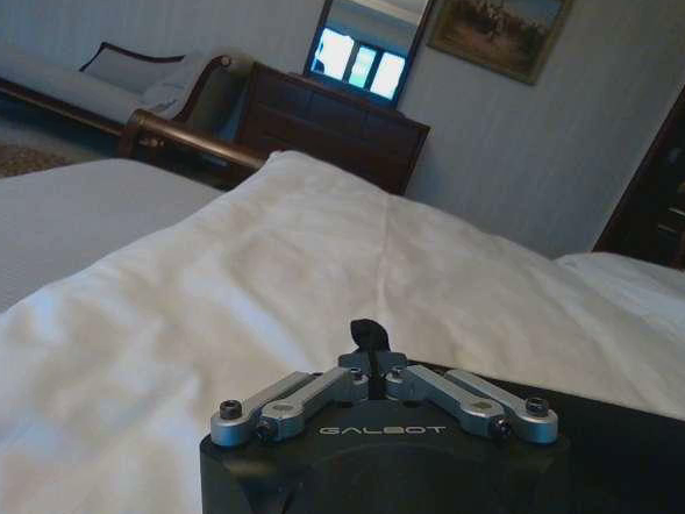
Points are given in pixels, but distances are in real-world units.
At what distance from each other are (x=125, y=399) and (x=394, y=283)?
41.7 cm

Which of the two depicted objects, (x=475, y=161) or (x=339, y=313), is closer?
(x=339, y=313)

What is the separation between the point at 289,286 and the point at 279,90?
256.0 cm

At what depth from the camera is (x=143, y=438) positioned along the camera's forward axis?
0.26 meters

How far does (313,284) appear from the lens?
53.8cm

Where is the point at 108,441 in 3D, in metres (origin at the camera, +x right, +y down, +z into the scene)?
(-0.127, 0.100, 0.248)

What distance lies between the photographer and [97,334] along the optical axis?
32.5cm

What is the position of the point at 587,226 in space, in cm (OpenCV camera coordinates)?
(185.7, -23.4, 344.6)

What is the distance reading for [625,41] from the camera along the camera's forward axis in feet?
10.04

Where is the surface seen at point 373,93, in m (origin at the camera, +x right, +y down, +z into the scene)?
(0.223, -1.152, 3.227)

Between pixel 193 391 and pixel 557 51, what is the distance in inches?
139.21

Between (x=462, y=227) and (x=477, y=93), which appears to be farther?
(x=477, y=93)

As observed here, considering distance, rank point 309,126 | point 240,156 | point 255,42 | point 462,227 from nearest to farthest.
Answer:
point 462,227 < point 240,156 < point 309,126 < point 255,42

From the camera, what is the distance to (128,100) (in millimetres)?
2722

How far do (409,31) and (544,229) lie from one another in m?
1.75

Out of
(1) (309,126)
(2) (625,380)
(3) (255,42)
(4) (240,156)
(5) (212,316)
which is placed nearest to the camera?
(5) (212,316)

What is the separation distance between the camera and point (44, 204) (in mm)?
914

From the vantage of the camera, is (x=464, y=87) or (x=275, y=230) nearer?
(x=275, y=230)

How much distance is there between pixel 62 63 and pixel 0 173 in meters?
1.63

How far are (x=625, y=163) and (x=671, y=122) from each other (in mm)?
368

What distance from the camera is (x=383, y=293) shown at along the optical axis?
0.59 meters

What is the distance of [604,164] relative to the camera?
3.31 m

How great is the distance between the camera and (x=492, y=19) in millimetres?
3055
